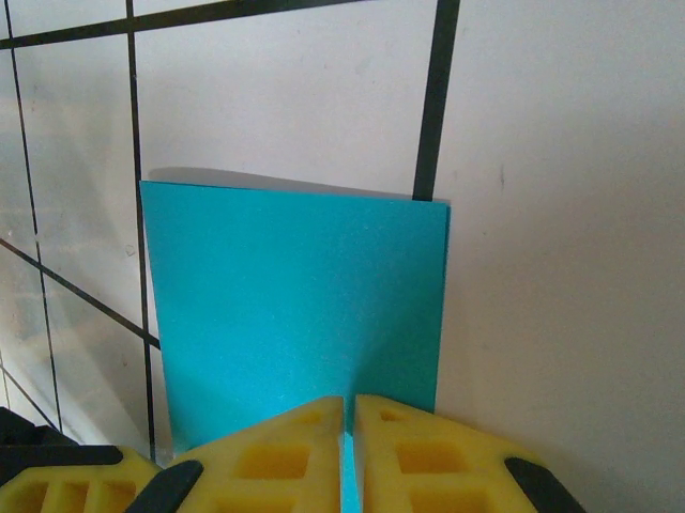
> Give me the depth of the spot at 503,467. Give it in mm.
61 mm
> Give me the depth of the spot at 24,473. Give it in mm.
124 mm
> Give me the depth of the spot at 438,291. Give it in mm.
76 mm
